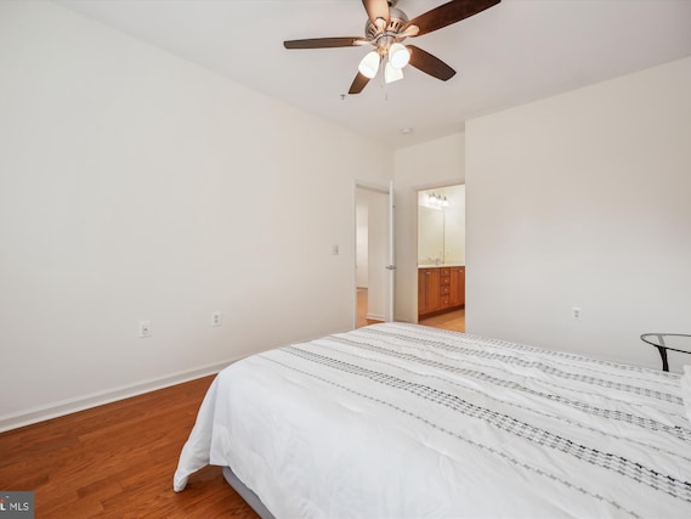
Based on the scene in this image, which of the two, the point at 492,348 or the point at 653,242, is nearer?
the point at 492,348

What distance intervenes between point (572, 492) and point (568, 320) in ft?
9.70

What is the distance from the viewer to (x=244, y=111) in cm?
292

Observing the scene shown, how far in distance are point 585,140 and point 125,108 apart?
3.85 metres

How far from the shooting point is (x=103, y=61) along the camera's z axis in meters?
2.14

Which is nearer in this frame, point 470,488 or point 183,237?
point 470,488

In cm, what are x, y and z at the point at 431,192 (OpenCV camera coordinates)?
(163, -127, 612)

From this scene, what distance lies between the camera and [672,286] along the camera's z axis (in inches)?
104

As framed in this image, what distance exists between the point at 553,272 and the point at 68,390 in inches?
159

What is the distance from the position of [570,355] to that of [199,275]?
2540mm

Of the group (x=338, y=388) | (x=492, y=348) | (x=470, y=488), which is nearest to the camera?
(x=470, y=488)

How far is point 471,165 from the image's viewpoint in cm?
368

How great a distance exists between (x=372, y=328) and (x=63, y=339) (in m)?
1.97

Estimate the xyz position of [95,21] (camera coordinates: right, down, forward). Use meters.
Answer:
(-1.67, -1.59, 2.09)

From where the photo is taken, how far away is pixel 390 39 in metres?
1.84

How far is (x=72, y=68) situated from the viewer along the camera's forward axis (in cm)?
201

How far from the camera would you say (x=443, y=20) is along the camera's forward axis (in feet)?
5.51

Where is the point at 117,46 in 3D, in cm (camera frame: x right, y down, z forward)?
(-160, -148, 220)

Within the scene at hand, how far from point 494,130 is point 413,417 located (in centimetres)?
347

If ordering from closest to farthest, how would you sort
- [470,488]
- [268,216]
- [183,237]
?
[470,488] < [183,237] < [268,216]

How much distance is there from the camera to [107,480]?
4.68ft

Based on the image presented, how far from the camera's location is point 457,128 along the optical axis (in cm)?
389

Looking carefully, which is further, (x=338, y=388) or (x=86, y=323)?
(x=86, y=323)
